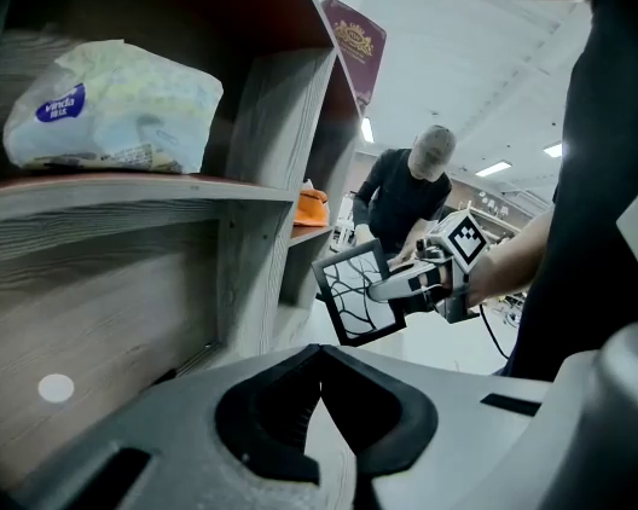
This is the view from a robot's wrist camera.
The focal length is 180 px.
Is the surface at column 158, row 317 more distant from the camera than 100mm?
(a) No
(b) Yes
b
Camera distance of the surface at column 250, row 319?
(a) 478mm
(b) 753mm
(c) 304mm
c
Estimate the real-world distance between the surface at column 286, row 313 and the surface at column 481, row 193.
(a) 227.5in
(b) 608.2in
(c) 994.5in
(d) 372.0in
a
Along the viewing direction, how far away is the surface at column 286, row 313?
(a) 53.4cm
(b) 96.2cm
a
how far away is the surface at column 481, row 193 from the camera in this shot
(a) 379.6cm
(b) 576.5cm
a
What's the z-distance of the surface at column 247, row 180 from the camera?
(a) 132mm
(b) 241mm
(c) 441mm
b
